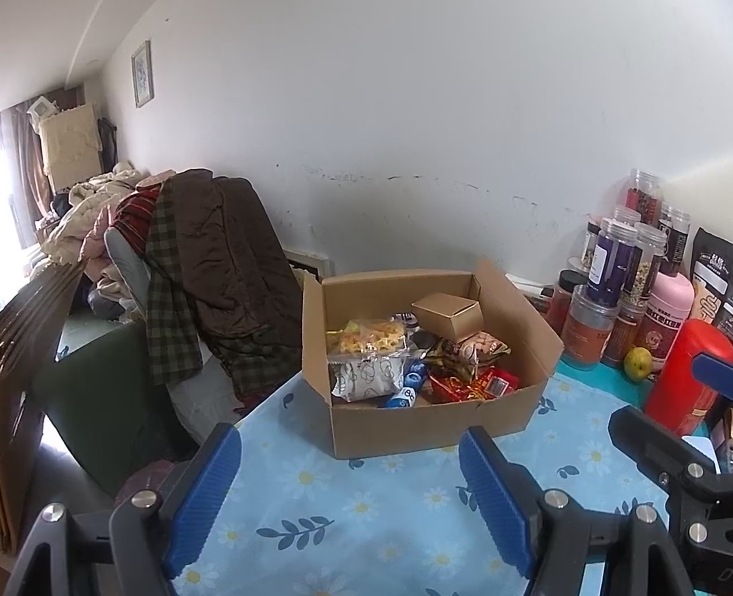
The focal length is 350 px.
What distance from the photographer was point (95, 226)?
1200 mm

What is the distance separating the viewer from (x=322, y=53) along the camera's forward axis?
0.759m

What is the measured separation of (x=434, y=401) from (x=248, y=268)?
67.2 centimetres

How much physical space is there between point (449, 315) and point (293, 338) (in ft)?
2.204

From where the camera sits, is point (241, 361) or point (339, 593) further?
point (241, 361)

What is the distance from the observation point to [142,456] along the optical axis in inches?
35.80

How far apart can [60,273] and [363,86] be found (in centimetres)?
103.6

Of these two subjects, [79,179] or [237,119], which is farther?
[79,179]

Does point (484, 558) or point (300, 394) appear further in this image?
point (300, 394)

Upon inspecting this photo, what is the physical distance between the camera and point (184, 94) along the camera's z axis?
3.947 feet

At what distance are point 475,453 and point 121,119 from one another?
282.0 centimetres

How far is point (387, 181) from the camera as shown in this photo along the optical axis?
0.829 m

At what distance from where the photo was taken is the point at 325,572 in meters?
0.230

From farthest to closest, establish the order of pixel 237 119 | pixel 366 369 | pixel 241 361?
1. pixel 237 119
2. pixel 241 361
3. pixel 366 369

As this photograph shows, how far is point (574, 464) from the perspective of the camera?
1.036 ft

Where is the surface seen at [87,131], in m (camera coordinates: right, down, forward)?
(-2.139, -1.403, 1.834)

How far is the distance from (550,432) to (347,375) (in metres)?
0.264

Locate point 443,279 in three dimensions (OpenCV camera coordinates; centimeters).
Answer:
(11.7, -2.9, 52.0)

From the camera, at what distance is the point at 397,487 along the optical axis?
0.313 meters

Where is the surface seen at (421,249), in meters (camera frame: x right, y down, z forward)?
(0.136, -0.121, 0.847)

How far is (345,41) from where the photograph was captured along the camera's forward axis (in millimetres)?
704

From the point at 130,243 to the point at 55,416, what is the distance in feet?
1.915

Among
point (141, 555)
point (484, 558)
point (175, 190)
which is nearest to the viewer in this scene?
point (141, 555)
